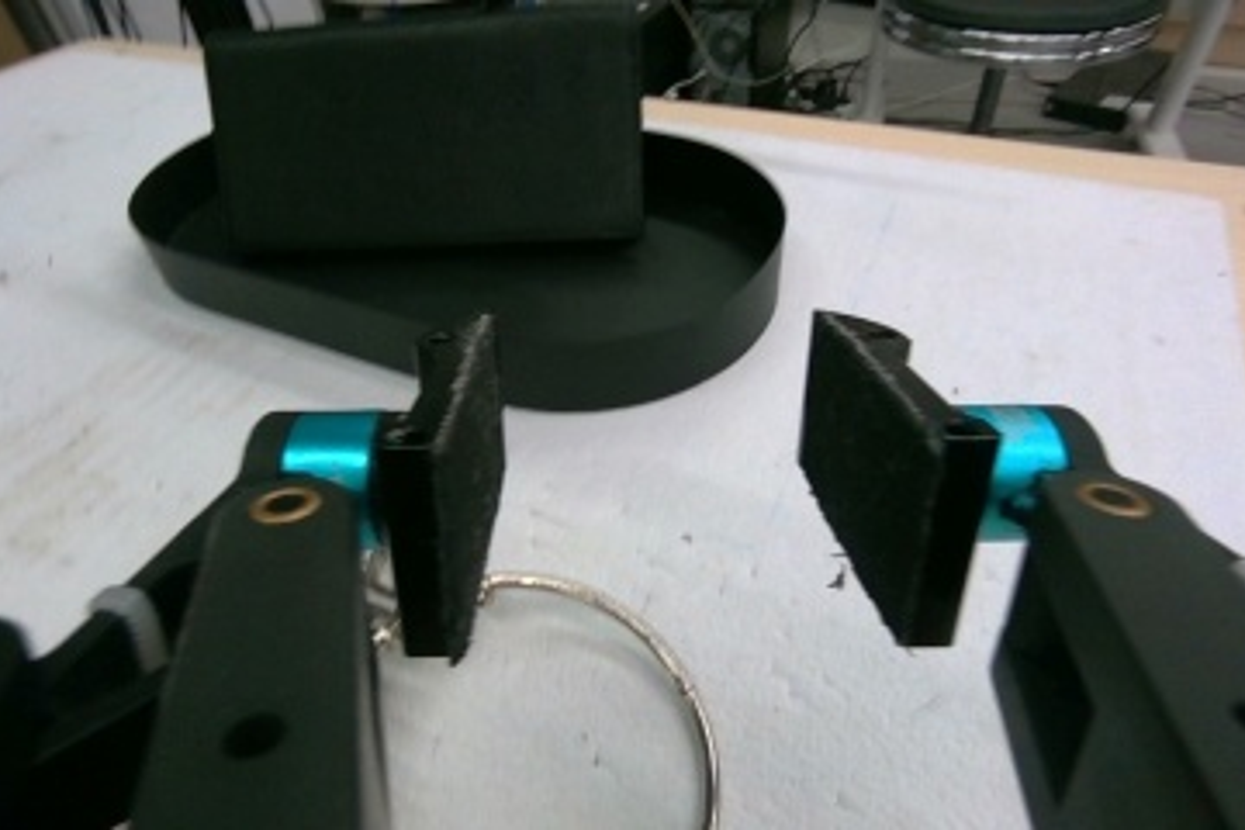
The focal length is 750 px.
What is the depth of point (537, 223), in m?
0.313
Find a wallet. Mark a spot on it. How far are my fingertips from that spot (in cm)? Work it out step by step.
Where the fingertips would meet: at (653, 458), depth ≈ 11.2 cm
Wallet: at (434, 129), depth ≈ 30.9 cm
Ahead = object depth − fingertip depth = 30.9 − 11.2 = 19.7 cm
Right of the fingertips ≈ -7.5 cm
Down from the fingertips ≈ -12.4 cm
Total distance = √(ahead² + right² + down²) = √(19.7² + (-7.5)² + (-12.4)²) = 24.5 cm
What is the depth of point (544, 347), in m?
0.233
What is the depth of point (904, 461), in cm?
8.5
